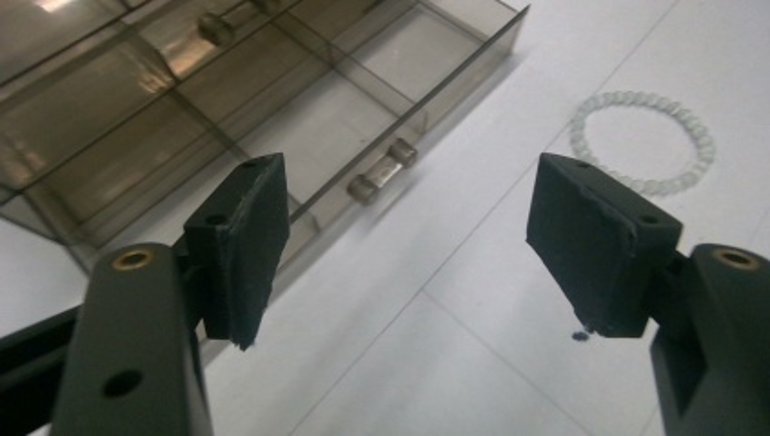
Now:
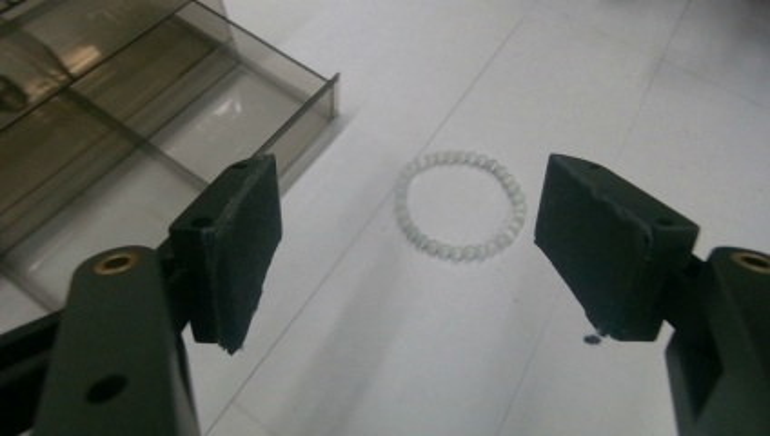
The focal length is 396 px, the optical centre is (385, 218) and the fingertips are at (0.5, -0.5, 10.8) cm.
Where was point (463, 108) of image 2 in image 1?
[641, 53]
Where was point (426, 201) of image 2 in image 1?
[603, 136]
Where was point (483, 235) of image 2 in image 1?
[666, 172]
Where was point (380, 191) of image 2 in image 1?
[556, 124]
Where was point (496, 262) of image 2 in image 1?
[679, 200]
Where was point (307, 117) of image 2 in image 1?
[485, 56]
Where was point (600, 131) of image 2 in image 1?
out of view
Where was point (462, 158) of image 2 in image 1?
[640, 100]
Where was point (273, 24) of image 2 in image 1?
out of view
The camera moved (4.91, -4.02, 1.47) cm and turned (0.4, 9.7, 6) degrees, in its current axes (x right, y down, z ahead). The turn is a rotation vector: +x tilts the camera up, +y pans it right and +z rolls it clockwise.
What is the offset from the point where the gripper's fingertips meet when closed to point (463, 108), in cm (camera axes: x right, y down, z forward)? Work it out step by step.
In image 1: (641, 53)
Lens distortion: small
Without the rotation = (641, 53) rotated by (-0.4, -9.7, -6) degrees = (538, 49)
Disparity in x = 538 − 463 = 75 px
Pixels from centre = 538 − 385 = 153 px
Depth = (focal length × move right − pixels from centre × move ahead) / disparity = (396 × 4.91 − 153 × 1.47) / 75 = (1944.36 − 224.91) / 75 = 1719.45 / 75 = 22.9 cm
Right of the camera = (x − centre x) × depth / focal length = (463 − 385) × 22.9 / 396 = 4.5 cm
Down from the camera = (y − centre y) × depth / focal length = (108 − 218) × 22.9 / 396 = -6.4 cm
Offset = (right, down, depth) − fingertips = (4.5, -6.4, 22.9) − (0.5, -0.5, 10.8) = (4.0, -5.9, 12.1) cm
Would the fingertips close on that exact spot? no
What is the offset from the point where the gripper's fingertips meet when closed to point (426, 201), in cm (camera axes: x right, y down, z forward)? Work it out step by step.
In image 1: (603, 136)
Lens distortion: small
Without the rotation = (603, 136) rotated by (-0.4, -9.7, -6) degrees = (514, 127)
Disparity in x = 514 − 426 = 88 px
Pixels from centre = 514 − 385 = 129 px
Depth = (focal length × move right − pixels from centre × move ahead) / disparity = (396 × 4.91 − 129 × 1.47) / 88 = (1944.36 − 189.63) / 88 = 1754.73 / 88 = 19.9 cm
Right of the camera = (x − centre x) × depth / focal length = (426 − 385) × 19.9 / 396 = 2.1 cm
Down from the camera = (y − centre y) × depth / focal length = (201 − 218) × 19.9 / 396 = -0.9 cm
Offset = (right, down, depth) − fingertips = (2.1, -0.9, 19.9) − (0.5, -0.5, 10.8) = (1.6, -0.4, 9.1) cm
Would the fingertips close on that exact spot? no
